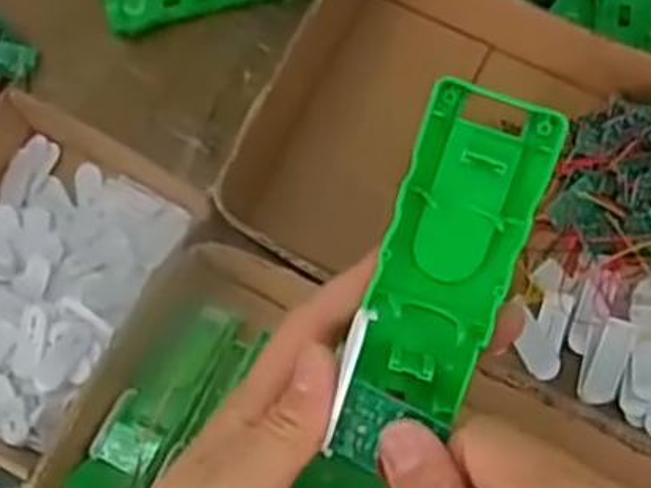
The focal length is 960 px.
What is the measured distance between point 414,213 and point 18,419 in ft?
1.417

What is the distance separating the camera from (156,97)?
0.759 meters

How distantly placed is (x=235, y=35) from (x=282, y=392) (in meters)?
0.517

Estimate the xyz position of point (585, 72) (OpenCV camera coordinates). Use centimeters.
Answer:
(17.8, -11.8, 65.0)

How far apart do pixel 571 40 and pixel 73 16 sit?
1.296ft

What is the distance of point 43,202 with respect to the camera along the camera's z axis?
71.9 centimetres

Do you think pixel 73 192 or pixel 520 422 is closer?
pixel 520 422

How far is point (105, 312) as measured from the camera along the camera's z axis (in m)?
0.664

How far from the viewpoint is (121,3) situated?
77.0cm

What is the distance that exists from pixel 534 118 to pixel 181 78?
0.511 m

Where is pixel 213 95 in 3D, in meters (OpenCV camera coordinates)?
(-0.087, -0.116, 0.753)

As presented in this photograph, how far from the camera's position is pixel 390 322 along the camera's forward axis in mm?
315

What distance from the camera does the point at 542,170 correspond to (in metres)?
0.292

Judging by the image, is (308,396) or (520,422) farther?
(520,422)

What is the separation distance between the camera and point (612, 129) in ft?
2.061

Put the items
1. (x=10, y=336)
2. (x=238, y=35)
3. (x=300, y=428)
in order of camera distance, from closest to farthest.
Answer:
(x=300, y=428) → (x=10, y=336) → (x=238, y=35)

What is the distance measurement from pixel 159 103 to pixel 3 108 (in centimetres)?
11.8

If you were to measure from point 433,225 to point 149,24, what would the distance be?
52.3 cm

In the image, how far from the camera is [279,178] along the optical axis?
0.691m

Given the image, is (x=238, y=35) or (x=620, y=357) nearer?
(x=620, y=357)

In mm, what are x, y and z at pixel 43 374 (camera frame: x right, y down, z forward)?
(-187, 87, 648)

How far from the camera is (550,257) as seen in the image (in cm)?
65.2

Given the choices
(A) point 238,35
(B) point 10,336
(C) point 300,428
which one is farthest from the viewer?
(A) point 238,35
